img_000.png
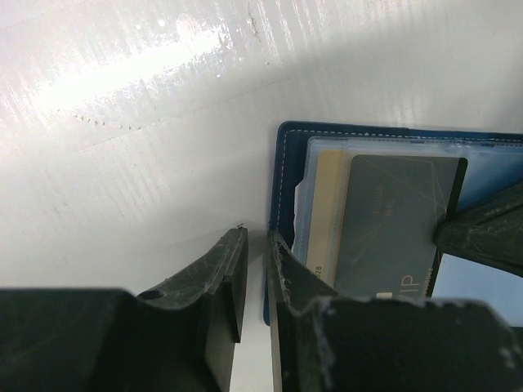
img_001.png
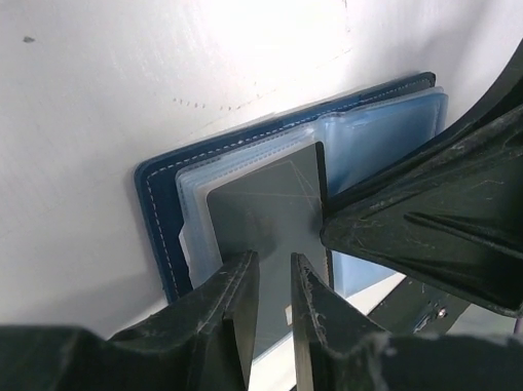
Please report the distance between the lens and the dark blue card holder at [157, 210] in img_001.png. about 13.3 cm
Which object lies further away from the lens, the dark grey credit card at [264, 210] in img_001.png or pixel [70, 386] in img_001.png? the dark grey credit card at [264, 210] in img_001.png
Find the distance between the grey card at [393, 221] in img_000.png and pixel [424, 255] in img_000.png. about 2.8 cm
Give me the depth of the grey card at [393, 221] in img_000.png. about 15.3 cm
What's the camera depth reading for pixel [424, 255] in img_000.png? about 16.2 cm
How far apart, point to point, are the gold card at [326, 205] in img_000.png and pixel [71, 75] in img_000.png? about 11.7 cm
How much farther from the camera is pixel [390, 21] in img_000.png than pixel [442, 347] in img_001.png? 9.8 cm
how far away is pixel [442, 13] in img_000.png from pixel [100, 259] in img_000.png about 18.3 cm
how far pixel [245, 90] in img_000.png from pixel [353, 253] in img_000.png about 9.2 cm
